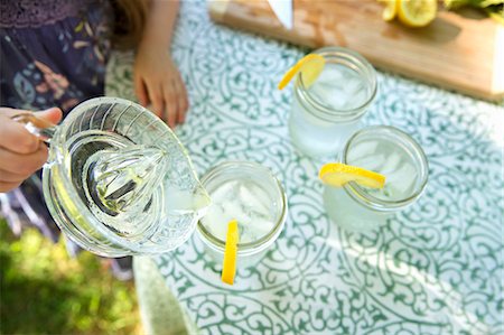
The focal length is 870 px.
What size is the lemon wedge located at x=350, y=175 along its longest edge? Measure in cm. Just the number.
5.7
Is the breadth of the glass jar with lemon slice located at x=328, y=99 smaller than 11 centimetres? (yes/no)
yes
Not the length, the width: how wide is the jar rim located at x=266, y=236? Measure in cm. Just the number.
7.8
